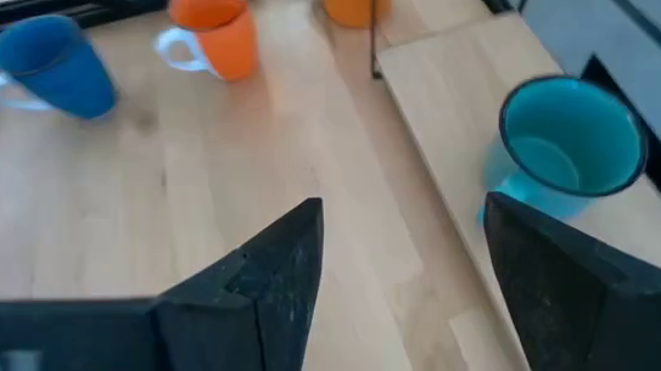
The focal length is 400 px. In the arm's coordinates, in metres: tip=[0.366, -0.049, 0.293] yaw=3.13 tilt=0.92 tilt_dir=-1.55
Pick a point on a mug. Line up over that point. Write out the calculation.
Mug: at (569, 152)
Where the gripper would land: (390, 346)
Error right in the image ≈ 0.174 m
Error up in the image ≈ 0.157 m
Image right, in the arm's axes = (cos(yaw), sin(yaw)) = (cos(3.13), sin(3.13)) = (-1.000, 0.012)
Image up, in the arm's axes = (-sin(yaw), cos(yaw)) = (-0.012, -1.000)
Move = error right × image right + error up × image up = 0.174 × (-1.000, 0.012) + 0.157 × (-0.012, -1.000) = (-0.176, -0.155) m
New position = tip + move = (0.366, -0.049) + (-0.176, -0.155) = (0.190, -0.204) m
Distance to move = √((-0.176)² + (-0.155)²) = 0.235 m
Already lined up (within 0.02 m)? 0.235 ≥ 0.02, so no
